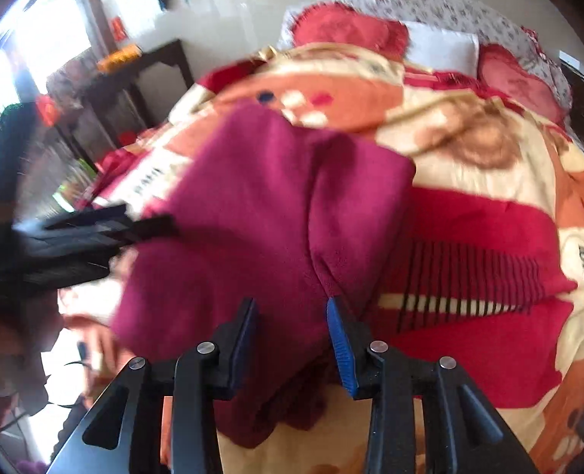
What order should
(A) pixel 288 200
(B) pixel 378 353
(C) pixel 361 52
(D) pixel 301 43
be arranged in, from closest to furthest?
(B) pixel 378 353 → (A) pixel 288 200 → (C) pixel 361 52 → (D) pixel 301 43

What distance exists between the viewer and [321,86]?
0.316 m

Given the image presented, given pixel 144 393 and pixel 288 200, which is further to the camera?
pixel 288 200

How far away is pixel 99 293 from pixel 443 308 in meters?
0.344

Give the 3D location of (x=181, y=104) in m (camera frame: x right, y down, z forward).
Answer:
(-0.242, -0.294, 0.416)

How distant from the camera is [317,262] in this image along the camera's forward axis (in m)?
0.130

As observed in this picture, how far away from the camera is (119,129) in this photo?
1663 mm

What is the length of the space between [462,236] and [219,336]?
210 mm

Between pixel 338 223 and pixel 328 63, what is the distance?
38.9 cm

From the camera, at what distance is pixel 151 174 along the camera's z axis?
0.988 feet

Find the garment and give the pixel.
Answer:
(262, 216)

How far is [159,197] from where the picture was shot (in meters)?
0.277

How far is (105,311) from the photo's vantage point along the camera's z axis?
180mm

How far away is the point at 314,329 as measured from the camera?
11.4 cm

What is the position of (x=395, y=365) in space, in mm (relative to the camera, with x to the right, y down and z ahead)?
(35, 43, 65)

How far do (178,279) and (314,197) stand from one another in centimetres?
10.6

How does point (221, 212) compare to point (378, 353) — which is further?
point (221, 212)

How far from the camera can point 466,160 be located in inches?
8.15
